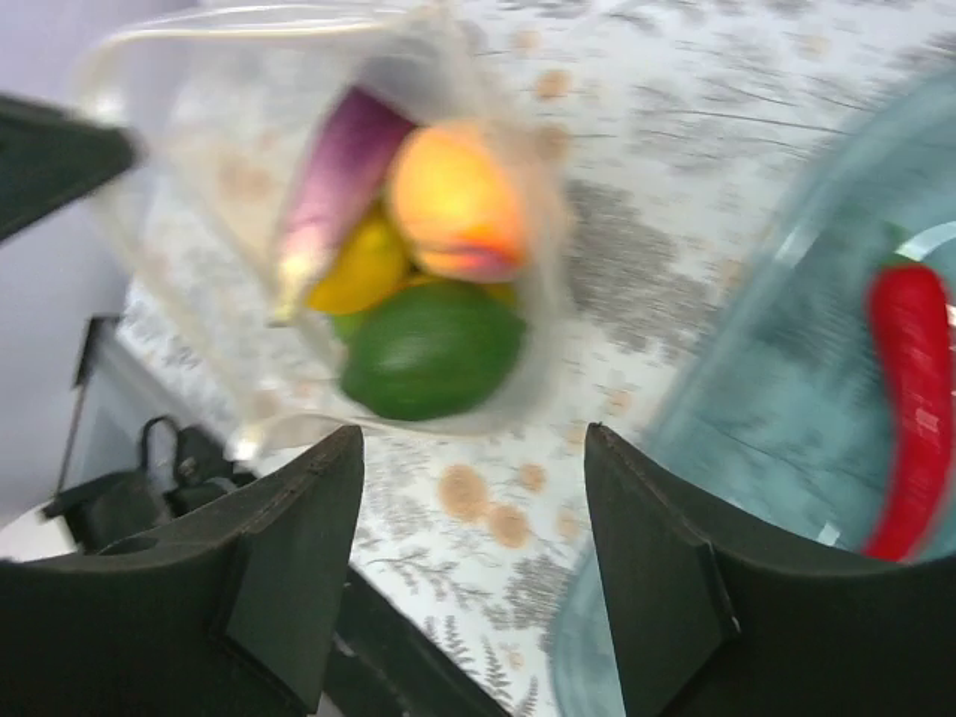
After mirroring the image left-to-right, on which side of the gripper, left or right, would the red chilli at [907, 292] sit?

left

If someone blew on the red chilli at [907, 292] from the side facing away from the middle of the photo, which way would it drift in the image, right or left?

left

